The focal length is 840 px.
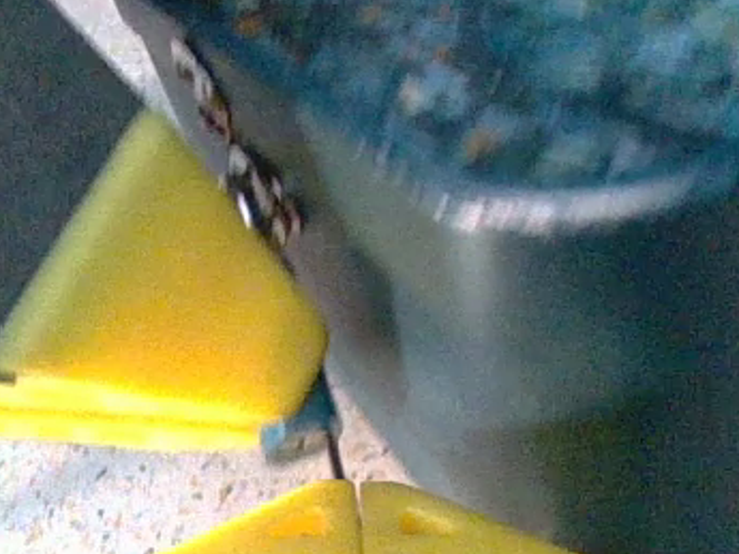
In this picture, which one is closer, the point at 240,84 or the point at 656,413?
the point at 656,413

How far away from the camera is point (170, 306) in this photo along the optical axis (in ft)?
0.319

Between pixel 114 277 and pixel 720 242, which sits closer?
pixel 720 242

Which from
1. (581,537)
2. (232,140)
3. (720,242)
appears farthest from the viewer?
(232,140)

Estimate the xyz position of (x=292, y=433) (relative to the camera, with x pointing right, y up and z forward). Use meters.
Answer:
(-0.010, -0.020, 0.109)

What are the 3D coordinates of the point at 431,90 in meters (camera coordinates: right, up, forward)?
(0.006, 0.017, 0.077)

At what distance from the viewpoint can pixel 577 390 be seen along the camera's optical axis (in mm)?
72

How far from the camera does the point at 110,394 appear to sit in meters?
0.094

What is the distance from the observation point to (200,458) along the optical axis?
224 millimetres

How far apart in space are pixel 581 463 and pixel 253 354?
43mm

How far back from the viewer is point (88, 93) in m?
0.096

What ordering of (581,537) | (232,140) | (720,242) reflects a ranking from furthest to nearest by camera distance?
1. (232,140)
2. (581,537)
3. (720,242)

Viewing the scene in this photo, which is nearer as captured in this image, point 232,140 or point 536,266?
point 536,266

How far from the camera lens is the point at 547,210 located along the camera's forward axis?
0.061 meters

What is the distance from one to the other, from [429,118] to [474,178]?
0.45 inches

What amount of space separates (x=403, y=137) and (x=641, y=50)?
0.074ft

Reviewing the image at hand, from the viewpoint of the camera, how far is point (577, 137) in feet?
0.213

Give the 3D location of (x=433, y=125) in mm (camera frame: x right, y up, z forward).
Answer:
(6, 13, 72)

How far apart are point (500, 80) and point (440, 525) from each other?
42mm

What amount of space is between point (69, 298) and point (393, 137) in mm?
42

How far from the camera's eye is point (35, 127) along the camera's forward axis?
0.094 m

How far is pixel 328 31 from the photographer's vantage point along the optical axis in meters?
0.098
